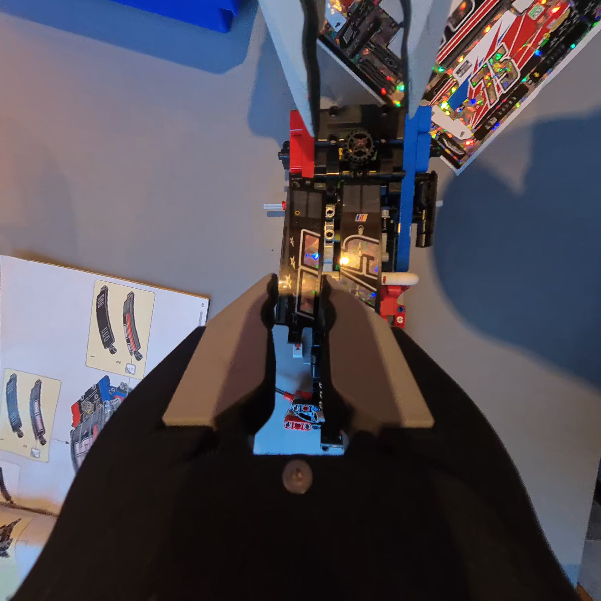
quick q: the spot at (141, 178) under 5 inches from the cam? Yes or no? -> no
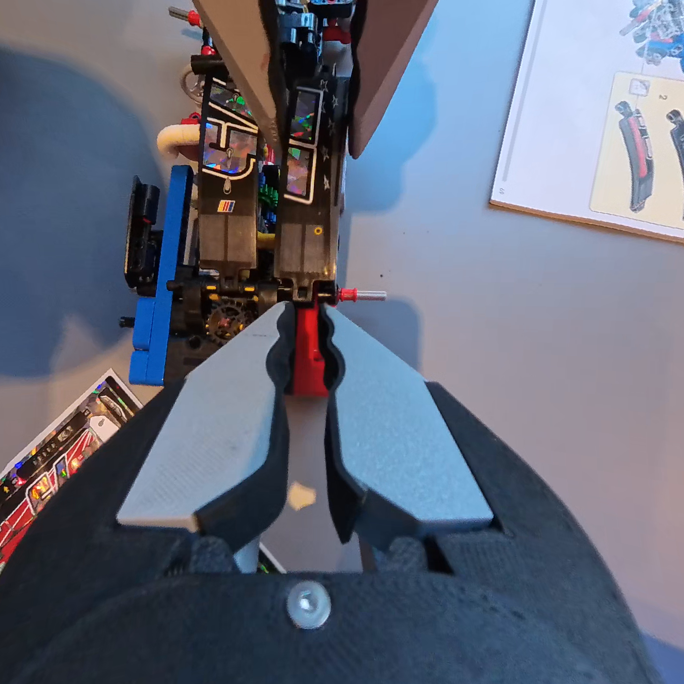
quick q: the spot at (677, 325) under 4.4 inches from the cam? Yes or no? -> no
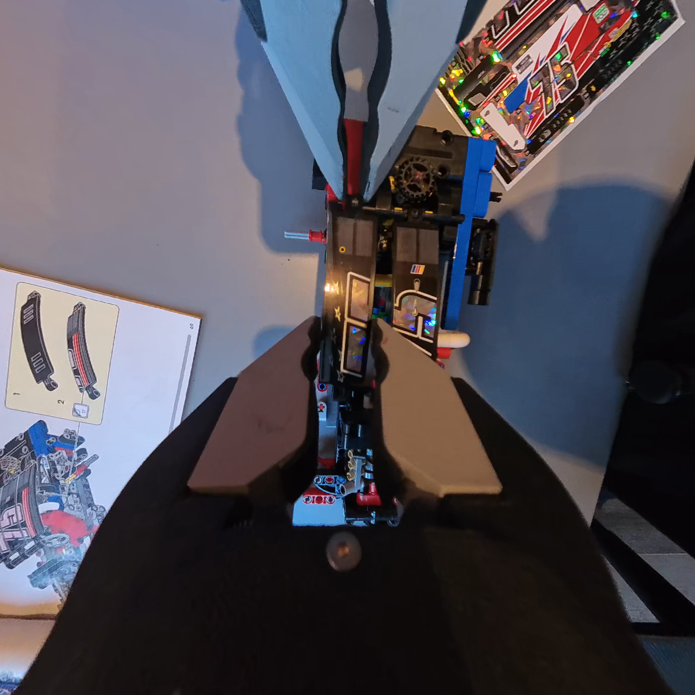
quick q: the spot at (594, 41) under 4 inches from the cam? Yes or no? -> no
